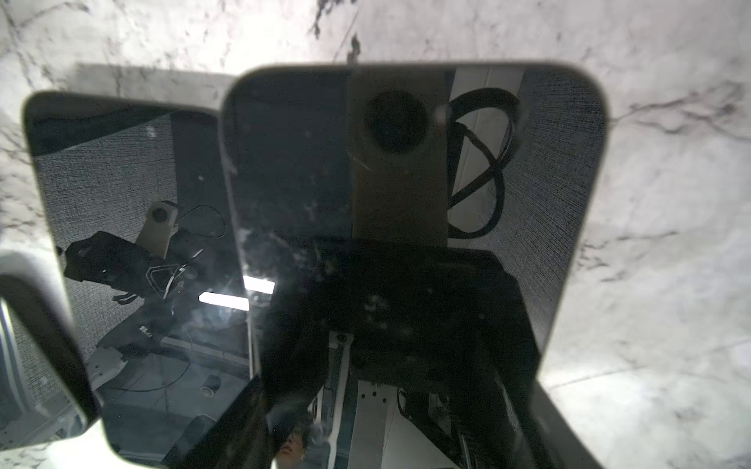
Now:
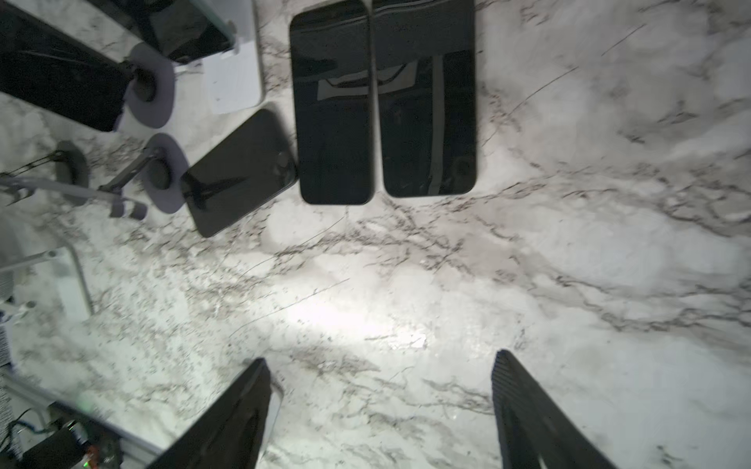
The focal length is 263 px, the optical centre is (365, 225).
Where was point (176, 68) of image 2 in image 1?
out of view
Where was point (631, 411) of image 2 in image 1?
out of view
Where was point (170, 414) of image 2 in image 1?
out of view
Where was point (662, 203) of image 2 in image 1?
out of view
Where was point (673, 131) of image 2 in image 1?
out of view
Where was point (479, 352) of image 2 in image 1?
out of view
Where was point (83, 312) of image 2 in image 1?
out of view
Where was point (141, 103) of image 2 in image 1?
out of view
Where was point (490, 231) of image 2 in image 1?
out of view
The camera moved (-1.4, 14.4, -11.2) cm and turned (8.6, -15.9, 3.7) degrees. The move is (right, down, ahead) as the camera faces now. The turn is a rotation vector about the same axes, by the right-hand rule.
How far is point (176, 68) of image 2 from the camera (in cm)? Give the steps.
Same point in image 1: out of view, so can't triangulate
Depth by eye ≈ 27.9 cm
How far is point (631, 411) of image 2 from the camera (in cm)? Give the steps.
Same point in image 1: out of view, so can't triangulate
Depth by eye ≈ 18.4 cm
